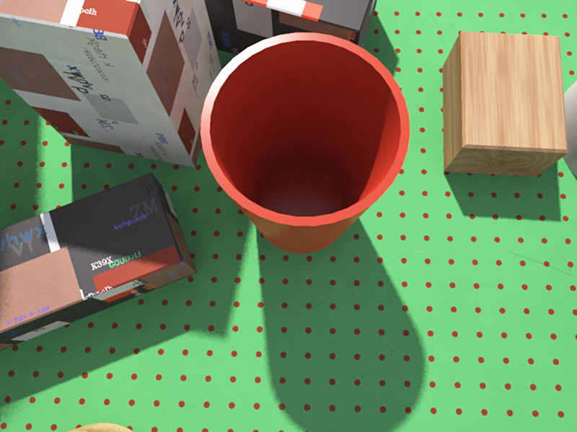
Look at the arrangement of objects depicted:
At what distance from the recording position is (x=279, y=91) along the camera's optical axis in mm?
215

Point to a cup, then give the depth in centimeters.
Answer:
[304,136], 25.3 centimeters

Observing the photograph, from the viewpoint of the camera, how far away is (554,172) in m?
0.28

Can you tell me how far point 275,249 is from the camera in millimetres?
275

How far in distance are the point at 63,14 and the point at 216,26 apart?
0.389ft

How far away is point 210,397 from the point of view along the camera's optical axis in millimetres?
258

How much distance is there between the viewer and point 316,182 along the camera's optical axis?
0.918 feet

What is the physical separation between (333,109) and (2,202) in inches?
7.12

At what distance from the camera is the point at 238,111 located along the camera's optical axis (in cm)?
20.7

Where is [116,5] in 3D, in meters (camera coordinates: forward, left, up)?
(0.173, 0.055, 0.067)

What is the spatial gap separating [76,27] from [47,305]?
122 millimetres

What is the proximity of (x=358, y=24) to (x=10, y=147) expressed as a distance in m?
0.19

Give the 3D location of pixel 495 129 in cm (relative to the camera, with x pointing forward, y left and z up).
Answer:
(25.2, -9.6, 4.0)

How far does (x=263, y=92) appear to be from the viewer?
211mm

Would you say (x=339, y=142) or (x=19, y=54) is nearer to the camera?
(x=19, y=54)

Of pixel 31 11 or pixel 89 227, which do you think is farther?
pixel 89 227

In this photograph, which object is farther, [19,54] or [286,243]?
[286,243]

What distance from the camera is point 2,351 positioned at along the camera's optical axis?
0.26 m
